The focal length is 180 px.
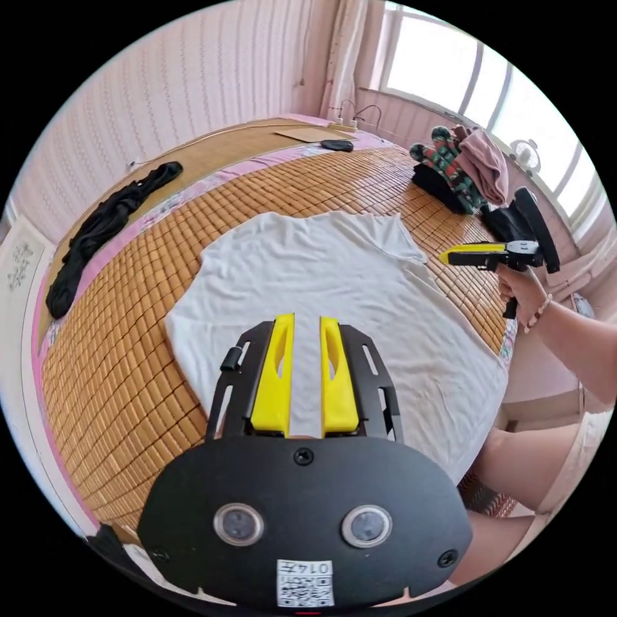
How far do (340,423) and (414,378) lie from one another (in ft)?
0.914

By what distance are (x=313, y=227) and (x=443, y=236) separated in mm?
401

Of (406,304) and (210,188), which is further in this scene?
(210,188)

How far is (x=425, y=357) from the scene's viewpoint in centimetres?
28.8

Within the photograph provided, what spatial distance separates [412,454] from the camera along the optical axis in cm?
4.4

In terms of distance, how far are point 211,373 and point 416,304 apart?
39.3 cm

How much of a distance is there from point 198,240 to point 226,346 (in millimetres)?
274

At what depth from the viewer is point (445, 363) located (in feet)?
0.935

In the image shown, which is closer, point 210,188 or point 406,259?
point 406,259

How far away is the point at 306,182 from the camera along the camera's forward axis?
47.5 cm

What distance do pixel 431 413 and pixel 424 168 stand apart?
0.804 metres

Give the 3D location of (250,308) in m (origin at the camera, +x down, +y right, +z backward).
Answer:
(-0.011, -0.101, -0.302)

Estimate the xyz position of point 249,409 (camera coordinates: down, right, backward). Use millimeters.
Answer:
(37, -24, -64)

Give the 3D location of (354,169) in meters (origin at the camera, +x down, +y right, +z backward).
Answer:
(-0.546, 0.167, -0.543)

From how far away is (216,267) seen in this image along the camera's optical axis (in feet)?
1.062

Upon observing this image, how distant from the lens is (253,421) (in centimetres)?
6.0

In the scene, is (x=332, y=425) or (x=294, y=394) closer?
(x=332, y=425)

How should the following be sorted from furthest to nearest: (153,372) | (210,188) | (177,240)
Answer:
(210,188) > (177,240) > (153,372)

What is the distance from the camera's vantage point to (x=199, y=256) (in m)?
0.341

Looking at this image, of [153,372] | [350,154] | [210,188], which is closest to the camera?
[153,372]

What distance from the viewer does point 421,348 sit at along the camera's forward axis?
0.295 meters

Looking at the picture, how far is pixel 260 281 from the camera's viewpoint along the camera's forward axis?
32.5cm

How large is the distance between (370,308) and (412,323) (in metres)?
0.090
